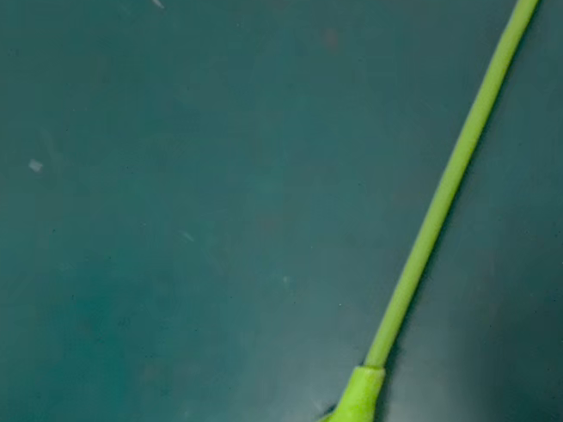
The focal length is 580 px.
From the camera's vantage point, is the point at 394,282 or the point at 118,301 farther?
the point at 118,301

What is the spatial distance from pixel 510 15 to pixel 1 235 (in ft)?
0.507

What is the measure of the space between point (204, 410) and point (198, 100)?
0.251ft

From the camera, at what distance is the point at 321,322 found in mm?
150

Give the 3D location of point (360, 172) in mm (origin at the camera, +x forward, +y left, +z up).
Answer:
(149, -21, 9)

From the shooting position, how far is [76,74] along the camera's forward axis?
19.3cm

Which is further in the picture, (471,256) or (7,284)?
(7,284)

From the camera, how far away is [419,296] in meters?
0.139

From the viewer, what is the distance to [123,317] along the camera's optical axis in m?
0.176

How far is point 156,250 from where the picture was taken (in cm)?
17.4

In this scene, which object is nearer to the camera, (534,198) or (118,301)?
(534,198)

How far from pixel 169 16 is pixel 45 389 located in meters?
0.101

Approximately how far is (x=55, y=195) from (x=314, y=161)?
78 millimetres

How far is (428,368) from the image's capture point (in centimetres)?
13.6

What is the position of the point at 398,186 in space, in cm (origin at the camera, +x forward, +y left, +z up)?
(14.4, -3.0, 0.6)

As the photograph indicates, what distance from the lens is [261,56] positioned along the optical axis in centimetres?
16.6

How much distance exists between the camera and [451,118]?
139mm

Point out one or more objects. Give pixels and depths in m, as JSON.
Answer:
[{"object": "tulip stem", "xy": [502, 55], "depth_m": 0.133}]
